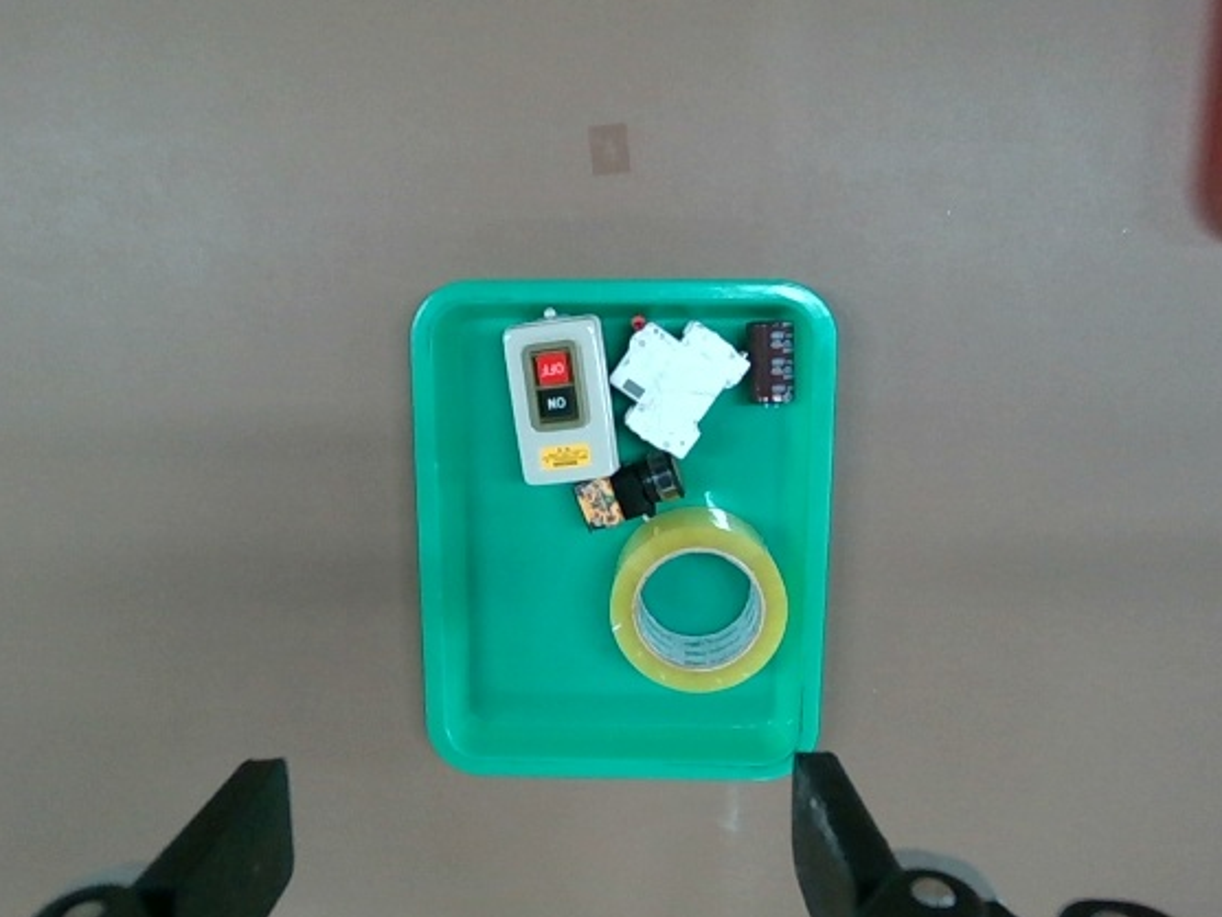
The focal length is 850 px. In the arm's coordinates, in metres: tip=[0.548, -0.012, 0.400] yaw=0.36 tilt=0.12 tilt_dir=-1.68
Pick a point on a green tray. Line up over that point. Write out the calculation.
Green tray: pixel (507, 639)
Spot straight below the gripper: (614, 438)
Error right in the image ≈ -0.078 m
Error up in the image ≈ -0.149 m
Image right, in the arm's axes = (cos(yaw), sin(yaw)) = (cos(0.36), sin(0.36)) = (0.936, 0.352)
Image up, in the arm's axes = (-sin(yaw), cos(yaw)) = (-0.352, 0.936)
Move = error right · image right + error up · image up = -0.078 · (0.936, 0.352) + (-0.149) · (-0.352, 0.936) = (-0.021, -0.167) m
Goal = tip + move = (0.548, -0.012) + (-0.021, -0.167) = (0.527, -0.179) m
Distance to move = √((-0.021)² + (-0.167)²) = 0.168 m
Already lined up (within 0.02 m)? 0.168 ≥ 0.02, so no
